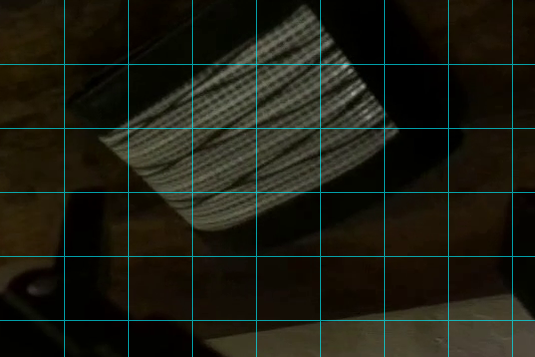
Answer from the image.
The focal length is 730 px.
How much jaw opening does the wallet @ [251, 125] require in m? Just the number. 0.109
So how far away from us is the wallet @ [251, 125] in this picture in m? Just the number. 0.248
